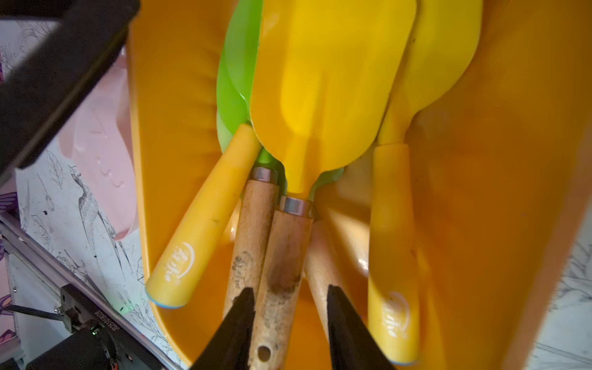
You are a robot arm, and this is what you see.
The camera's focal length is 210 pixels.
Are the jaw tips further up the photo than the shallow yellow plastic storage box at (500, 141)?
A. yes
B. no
B. no
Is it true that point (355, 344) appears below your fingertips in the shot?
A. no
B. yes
B. yes
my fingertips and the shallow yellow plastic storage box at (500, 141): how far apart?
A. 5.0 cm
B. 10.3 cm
B. 10.3 cm
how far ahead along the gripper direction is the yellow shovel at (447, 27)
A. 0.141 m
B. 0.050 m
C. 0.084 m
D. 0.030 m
B. 0.050 m
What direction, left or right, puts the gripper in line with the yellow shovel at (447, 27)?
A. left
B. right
B. right
